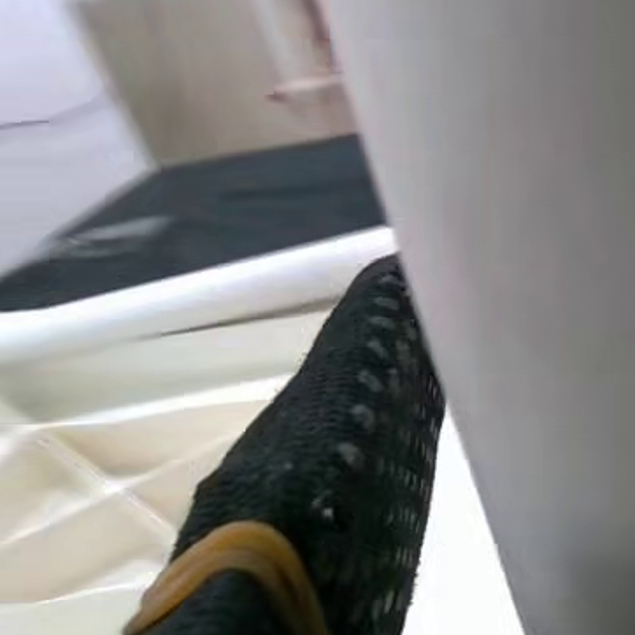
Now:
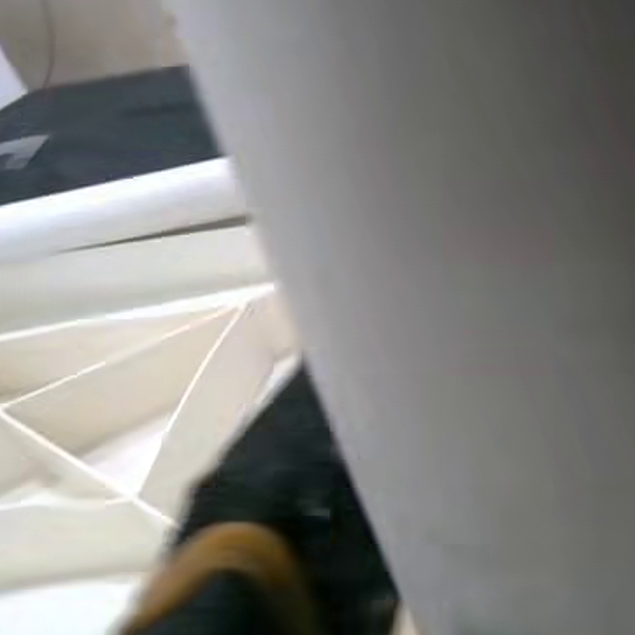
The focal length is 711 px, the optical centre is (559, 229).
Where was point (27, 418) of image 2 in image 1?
[147, 498]
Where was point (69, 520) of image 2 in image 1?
hidden
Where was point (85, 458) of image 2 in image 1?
hidden
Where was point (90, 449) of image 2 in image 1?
hidden
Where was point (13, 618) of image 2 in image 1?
out of view
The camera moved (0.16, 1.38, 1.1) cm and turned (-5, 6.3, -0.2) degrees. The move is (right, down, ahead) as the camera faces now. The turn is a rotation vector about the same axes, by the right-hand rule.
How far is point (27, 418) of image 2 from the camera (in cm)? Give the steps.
Same point in image 1: (147, 498)
Lens distortion: too large to triangulate
Depth by eye ~ 30.1 cm
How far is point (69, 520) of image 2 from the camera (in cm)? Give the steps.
Same point in image 1: hidden, so can't triangulate
Depth by eye ~ 24.8 cm
